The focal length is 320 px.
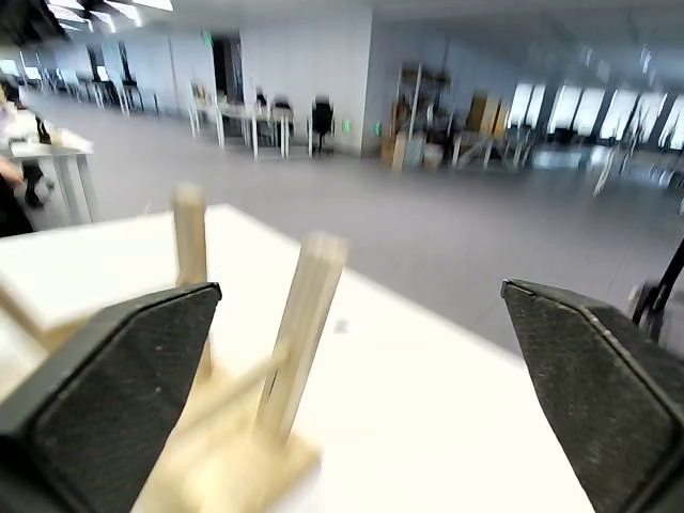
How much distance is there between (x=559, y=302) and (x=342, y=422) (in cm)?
35.3

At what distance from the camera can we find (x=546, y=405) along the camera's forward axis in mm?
80

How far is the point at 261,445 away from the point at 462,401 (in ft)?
0.825

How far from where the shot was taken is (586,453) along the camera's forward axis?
0.066m

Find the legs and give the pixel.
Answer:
[305,332]

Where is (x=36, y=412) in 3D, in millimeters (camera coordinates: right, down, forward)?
(-48, 21, 48)

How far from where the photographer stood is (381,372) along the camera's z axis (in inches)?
17.86

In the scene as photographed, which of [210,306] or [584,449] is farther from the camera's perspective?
[210,306]

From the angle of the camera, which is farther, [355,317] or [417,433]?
[355,317]

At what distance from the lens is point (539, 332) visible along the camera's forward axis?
0.268ft

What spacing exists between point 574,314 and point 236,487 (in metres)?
0.321

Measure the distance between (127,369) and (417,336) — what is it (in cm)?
49.4

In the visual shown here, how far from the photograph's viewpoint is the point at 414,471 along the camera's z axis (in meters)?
0.335

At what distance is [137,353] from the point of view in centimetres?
6.6

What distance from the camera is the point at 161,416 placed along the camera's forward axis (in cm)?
7.4

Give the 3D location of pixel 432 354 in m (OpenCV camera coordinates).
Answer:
(0.120, 0.123, 0.492)

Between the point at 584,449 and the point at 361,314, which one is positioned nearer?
the point at 584,449

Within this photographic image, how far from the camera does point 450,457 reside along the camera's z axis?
0.351 metres
